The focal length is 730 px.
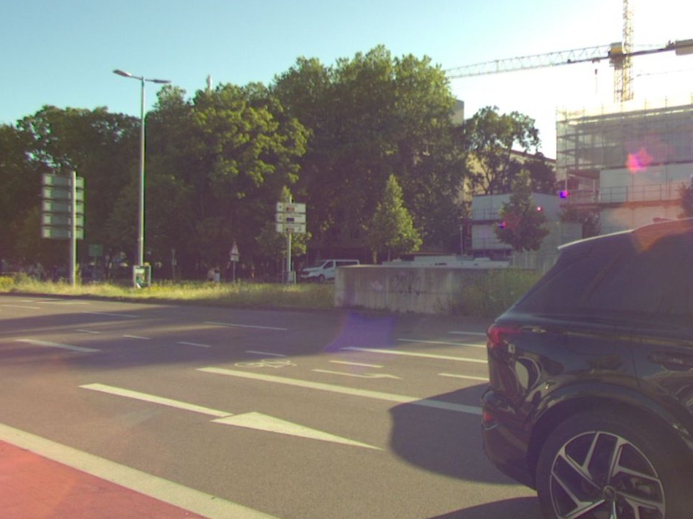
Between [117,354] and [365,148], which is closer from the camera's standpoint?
[117,354]

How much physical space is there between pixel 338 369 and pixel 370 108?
71251 mm

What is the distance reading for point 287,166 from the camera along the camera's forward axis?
67.0 m

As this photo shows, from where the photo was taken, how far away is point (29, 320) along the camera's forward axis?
20.1 m

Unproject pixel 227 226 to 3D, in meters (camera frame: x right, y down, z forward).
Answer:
(-10.32, -2.89, 65.75)

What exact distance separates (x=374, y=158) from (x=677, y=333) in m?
70.8

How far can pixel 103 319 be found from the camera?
64.8 ft

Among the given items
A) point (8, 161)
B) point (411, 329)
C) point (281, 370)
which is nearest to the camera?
point (281, 370)

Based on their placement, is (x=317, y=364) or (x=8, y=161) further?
(x=8, y=161)

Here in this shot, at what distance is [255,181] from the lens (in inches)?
2464

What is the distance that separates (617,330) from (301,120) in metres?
70.6

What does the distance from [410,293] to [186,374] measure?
809 cm

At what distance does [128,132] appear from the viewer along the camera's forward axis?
81.4 m

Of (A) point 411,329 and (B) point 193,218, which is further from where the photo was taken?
(B) point 193,218

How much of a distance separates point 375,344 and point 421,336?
1.27 meters

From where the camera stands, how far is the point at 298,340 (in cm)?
1366

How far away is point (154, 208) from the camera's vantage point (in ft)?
215

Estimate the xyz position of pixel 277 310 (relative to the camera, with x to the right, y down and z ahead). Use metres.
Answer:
(-1.84, 1.35, 20.25)

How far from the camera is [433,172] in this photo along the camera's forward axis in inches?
3099

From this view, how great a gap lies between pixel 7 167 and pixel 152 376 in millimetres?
82261

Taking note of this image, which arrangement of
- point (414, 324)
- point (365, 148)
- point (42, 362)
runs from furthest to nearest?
point (365, 148) → point (414, 324) → point (42, 362)

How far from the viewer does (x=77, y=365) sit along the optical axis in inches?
435

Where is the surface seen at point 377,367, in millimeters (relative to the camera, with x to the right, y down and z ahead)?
(427, 1402, 9805)
